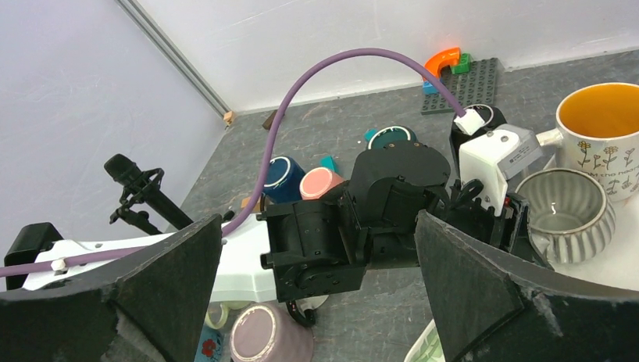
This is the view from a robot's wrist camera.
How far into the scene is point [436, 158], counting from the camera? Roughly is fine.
I'd say 10 inches.
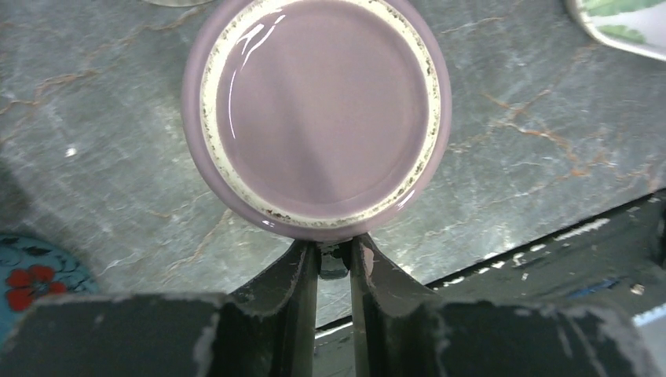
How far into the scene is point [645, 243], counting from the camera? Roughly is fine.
I'd say 11 inches.
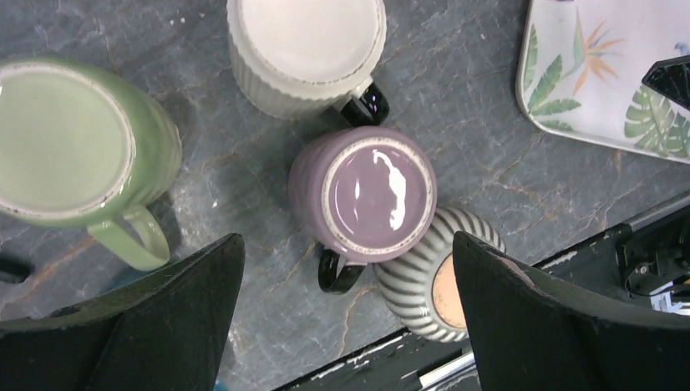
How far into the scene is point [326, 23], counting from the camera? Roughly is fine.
I'd say 7 inches.
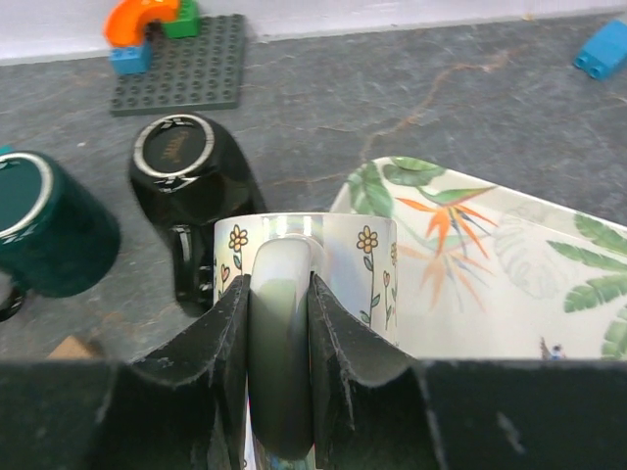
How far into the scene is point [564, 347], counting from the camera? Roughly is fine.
I'd say 11 inches.
